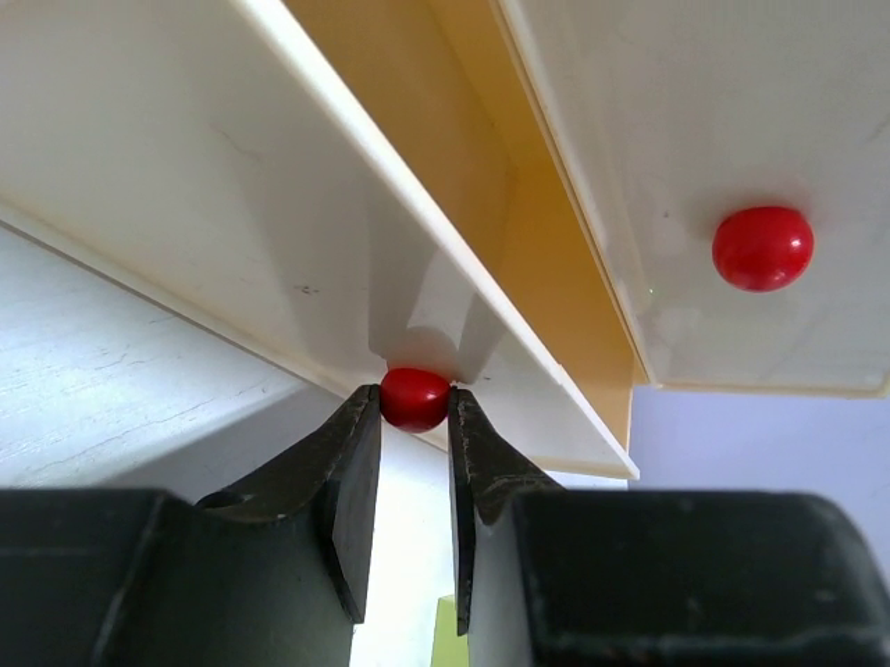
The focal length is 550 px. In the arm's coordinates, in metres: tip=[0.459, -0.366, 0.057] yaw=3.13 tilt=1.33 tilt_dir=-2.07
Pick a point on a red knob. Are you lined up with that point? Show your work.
Red knob: at (765, 243)
Going straight down, the gripper lands at: (415, 400)
Error right in the picture ≈ -0.003 m
Error up in the picture ≈ 0.031 m
Picture right, in the arm's axes = (cos(yaw), sin(yaw)) = (cos(3.13), sin(3.13)) = (-1.000, 0.012)
Picture up, in the arm's axes = (-sin(yaw), cos(yaw)) = (-0.012, -1.000)
Move = error right × picture right + error up × picture up = -0.003 × (-1.000, 0.012) + 0.031 × (-0.012, -1.000) = (0.003, -0.031) m
Target = tip + move = (0.459, -0.366) + (0.003, -0.031) = (0.462, -0.397) m
Length of the move = √(0.003² + (-0.031)²) = 0.031 m
Lined up (within 0.02 m)? 0.031 ≥ 0.02, so no
